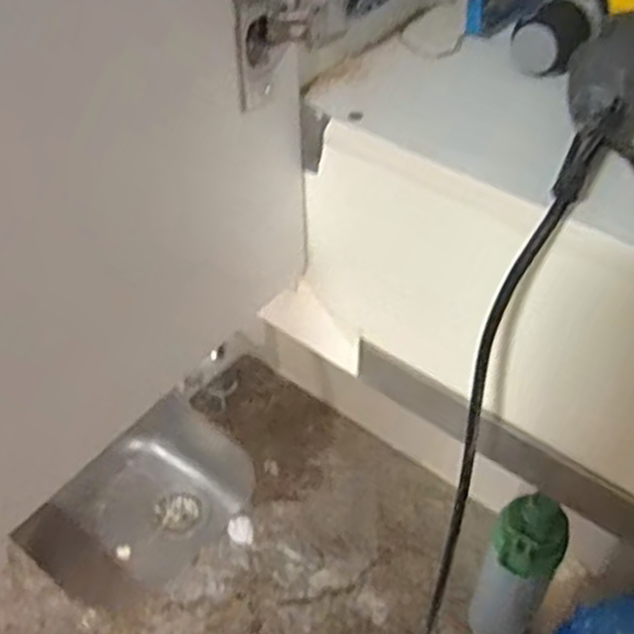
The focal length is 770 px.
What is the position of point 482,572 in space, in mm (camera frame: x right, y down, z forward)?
(220, 346, 1043)

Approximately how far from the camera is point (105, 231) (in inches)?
15.30

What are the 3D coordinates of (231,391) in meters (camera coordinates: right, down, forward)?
(-0.152, 0.131, 1.330)

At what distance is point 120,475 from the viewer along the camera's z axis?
145.7 centimetres

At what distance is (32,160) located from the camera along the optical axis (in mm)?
349

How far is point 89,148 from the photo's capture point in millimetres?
368

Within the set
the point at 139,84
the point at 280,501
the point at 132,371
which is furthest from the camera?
the point at 280,501

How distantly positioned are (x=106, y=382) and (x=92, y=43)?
170 mm

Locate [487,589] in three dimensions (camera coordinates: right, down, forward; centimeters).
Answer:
(22.3, 36.3, 102.5)

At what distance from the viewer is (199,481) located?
147.4 cm

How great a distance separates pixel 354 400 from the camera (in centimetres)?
126.4

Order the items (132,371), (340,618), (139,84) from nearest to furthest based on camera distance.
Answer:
(139,84) < (132,371) < (340,618)

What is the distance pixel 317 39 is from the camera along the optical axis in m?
0.425

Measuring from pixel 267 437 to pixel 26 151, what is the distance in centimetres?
95.9

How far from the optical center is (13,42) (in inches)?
12.43

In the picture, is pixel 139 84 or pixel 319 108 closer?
pixel 139 84

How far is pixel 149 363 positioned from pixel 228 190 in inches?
4.11

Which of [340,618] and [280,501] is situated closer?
[340,618]

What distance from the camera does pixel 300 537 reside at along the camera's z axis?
44.53 inches

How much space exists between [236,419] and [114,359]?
2.949ft

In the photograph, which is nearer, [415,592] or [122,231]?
[122,231]

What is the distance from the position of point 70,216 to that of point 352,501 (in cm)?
88.4

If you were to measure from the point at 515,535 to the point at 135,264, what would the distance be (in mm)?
595
